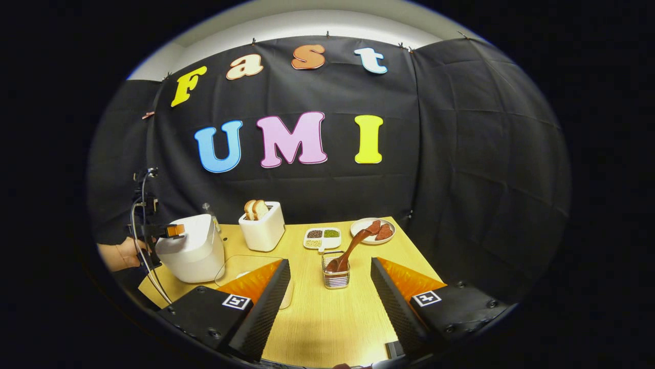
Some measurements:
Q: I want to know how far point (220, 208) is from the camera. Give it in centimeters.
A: approximately 87.7cm
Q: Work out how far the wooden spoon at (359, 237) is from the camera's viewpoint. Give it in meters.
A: approximately 0.410m
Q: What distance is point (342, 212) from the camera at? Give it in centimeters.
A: approximately 95.0cm
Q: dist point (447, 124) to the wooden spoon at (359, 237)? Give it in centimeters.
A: approximately 84.6cm
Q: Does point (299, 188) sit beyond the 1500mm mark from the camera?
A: no
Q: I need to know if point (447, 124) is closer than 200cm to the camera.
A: yes
